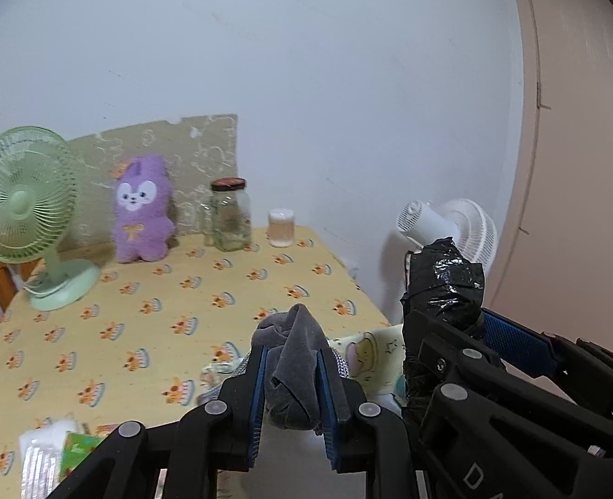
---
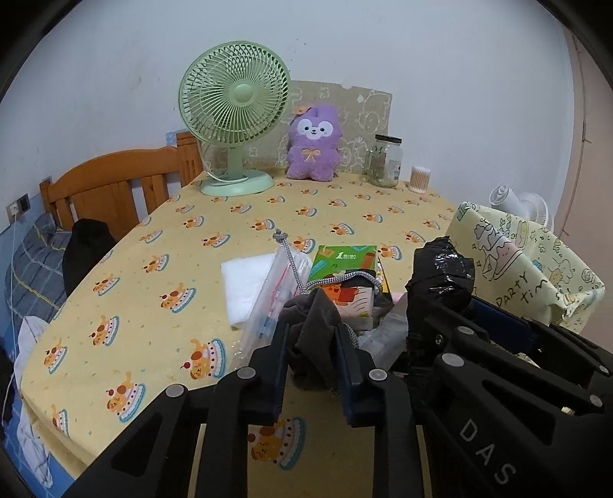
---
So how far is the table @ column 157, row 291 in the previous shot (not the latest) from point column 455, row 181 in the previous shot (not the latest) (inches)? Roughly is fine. 36
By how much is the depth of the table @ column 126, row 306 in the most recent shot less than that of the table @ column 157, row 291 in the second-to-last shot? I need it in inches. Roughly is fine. 9
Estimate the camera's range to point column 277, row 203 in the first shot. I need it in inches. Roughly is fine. 27
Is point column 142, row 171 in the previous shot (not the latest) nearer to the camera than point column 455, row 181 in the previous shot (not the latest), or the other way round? point column 142, row 171 in the previous shot (not the latest)
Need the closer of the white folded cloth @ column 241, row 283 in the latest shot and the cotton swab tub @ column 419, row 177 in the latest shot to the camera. white folded cloth
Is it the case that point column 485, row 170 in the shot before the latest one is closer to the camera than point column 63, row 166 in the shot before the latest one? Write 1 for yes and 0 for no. 0
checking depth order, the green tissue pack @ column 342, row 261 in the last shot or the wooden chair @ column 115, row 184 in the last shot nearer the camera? green tissue pack
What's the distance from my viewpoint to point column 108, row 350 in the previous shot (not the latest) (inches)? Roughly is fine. 12
